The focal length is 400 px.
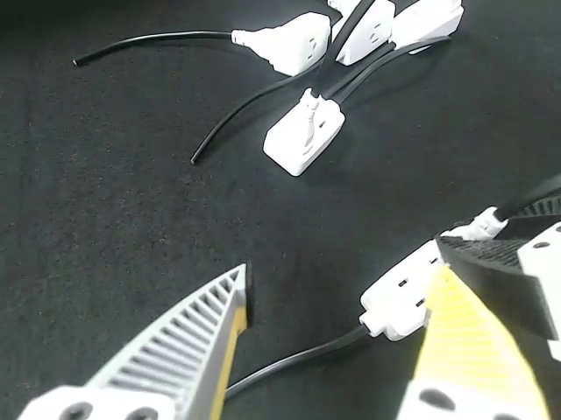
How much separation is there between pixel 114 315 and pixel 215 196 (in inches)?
3.35

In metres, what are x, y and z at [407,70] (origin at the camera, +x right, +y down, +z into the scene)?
(0.099, -0.098, 0.291)

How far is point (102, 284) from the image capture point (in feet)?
0.703

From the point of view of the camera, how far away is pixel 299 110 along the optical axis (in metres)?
0.217

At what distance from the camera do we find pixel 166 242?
0.226 metres

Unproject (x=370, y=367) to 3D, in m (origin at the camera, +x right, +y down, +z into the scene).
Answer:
(0.048, 0.079, 0.196)

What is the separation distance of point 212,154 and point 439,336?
189 millimetres

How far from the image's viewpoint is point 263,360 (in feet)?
0.646

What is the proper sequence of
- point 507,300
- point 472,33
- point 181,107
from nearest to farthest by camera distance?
1. point 507,300
2. point 181,107
3. point 472,33

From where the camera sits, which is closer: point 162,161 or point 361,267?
point 361,267

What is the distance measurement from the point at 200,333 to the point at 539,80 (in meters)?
0.310

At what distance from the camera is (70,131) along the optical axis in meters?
0.262

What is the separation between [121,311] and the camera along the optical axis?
207 millimetres

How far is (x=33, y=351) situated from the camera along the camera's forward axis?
19.8cm

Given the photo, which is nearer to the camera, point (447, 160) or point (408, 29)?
point (447, 160)

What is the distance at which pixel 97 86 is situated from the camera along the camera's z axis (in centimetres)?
28.1

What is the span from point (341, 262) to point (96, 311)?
13.2 cm

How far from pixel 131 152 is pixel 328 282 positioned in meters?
0.147

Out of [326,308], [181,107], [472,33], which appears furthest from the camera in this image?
[472,33]

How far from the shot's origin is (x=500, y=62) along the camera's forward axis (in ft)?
0.968

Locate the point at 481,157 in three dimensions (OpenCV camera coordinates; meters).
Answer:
(0.134, -0.031, 0.255)

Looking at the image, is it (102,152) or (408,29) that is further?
(408,29)

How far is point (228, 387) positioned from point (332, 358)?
52 millimetres
